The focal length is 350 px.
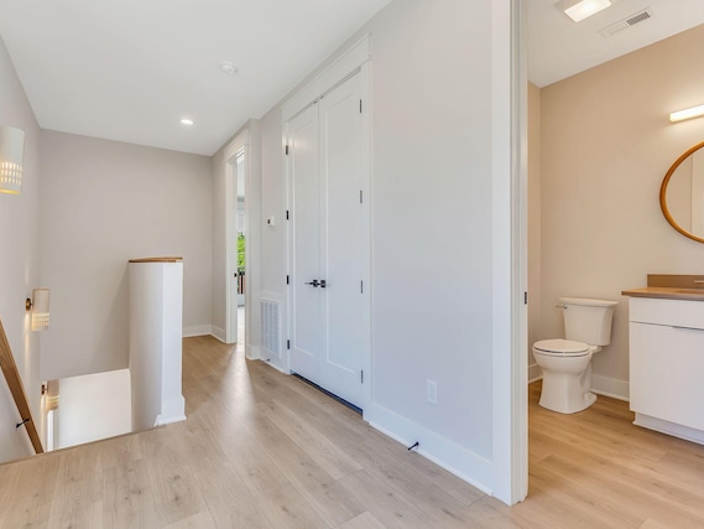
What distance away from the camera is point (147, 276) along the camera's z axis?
116 inches

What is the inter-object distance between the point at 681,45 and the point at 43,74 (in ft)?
16.2

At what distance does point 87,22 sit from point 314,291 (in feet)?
7.82

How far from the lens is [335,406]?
260 cm

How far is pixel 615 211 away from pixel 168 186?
5325 mm

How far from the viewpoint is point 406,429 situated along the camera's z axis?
80.6 inches

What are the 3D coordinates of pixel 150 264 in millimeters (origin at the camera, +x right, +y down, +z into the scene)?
(-1584, 1, 2854)

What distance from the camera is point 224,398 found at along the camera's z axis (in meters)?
2.84

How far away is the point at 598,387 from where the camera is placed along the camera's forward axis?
2.81m

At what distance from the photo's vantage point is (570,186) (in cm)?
297

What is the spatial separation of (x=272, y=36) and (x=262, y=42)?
0.37 feet

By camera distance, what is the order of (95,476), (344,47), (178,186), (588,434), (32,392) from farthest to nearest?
(178,186)
(32,392)
(344,47)
(588,434)
(95,476)

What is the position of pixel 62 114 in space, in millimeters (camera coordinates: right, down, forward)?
(-3119, -1617, 3948)

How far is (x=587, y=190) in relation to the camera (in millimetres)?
2872

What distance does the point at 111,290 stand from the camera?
15.7 ft

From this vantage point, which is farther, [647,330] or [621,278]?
[621,278]

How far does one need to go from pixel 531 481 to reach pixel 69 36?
396 centimetres

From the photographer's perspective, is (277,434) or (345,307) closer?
(277,434)

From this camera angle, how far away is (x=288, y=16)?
90.4 inches

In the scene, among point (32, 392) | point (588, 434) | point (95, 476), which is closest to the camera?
point (95, 476)

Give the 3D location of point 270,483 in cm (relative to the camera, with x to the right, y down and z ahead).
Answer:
(-39, 105, 171)

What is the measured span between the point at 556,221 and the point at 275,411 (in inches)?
111

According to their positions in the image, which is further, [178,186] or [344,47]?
[178,186]
